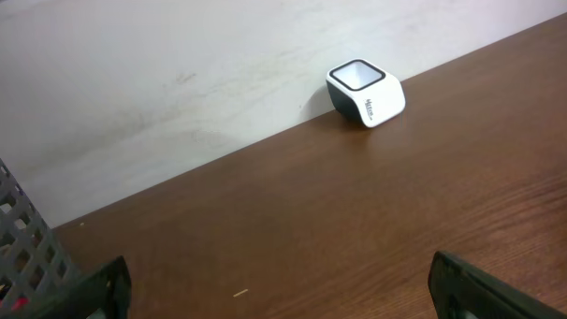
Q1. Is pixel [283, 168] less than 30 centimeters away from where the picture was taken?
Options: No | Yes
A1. No

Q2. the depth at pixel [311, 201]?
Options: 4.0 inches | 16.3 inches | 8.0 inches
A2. 16.3 inches

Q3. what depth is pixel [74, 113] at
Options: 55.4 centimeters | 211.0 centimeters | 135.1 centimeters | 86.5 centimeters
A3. 55.4 centimeters

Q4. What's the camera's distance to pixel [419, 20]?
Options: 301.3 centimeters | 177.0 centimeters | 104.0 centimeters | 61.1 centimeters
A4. 61.1 centimeters

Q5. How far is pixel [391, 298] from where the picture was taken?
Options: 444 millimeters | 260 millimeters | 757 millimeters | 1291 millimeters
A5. 260 millimeters

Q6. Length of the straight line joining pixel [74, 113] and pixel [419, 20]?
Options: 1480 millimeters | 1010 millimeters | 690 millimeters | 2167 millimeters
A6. 690 millimeters

